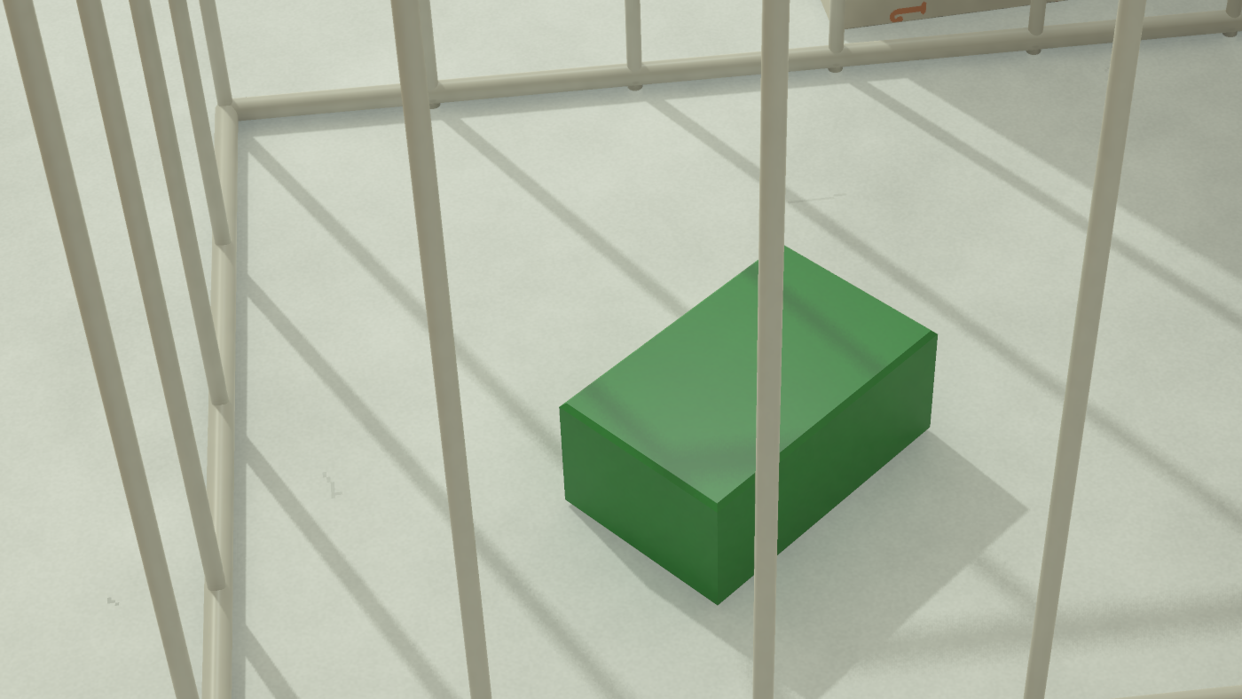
Input: How much distance lies between pixel (266, 567) and the block at pixel (697, 420), point to point? Use metres. Return JSON.
Output: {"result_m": 0.084}
Input: Estimate depth: pixel (1183, 195). Use metres. Return JSON.
Output: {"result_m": 0.507}
Input: If I drew a straight line from pixel (701, 505) to pixel (1183, 195), how long would it be? Use metres. Return JSON.
Output: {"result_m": 0.153}
